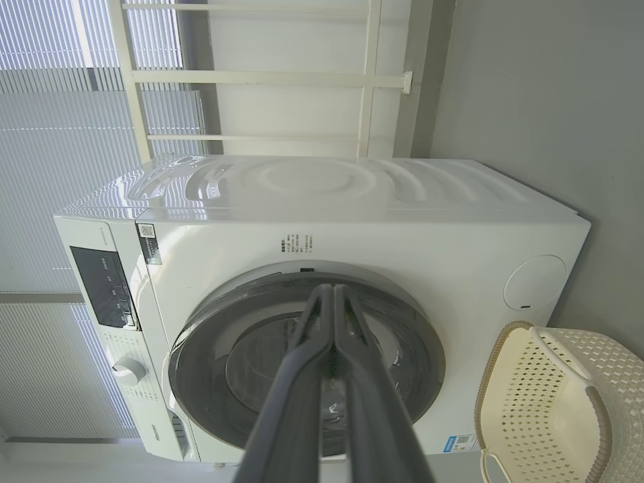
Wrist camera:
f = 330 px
In this photo, of the control panel seen at (101,286) and the surface at (81,151), the more distant one is the surface at (81,151).
The distance between the lens and the surface at (385,70) is 44.6 in.
The surface at (641,373) has a depth from the camera of 15.0 in.
Measured point to point, the control panel seen at (101,286) and the surface at (641,373) are 29.1 in apart.
Along the camera's viewing axis, the surface at (281,51) is 42.6 in out.
Along the camera's viewing axis, the surface at (97,231) is 17.9 in out.
The estimated distance from the surface at (19,210) to the surface at (23,341) is 30.4 in.
